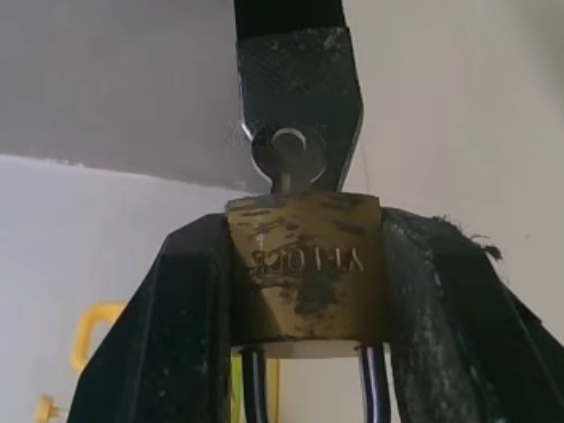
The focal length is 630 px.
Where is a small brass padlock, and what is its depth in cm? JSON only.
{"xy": [311, 292], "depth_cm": 8.7}
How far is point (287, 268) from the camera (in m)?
0.09
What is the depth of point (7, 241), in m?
0.79
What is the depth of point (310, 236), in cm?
9.2
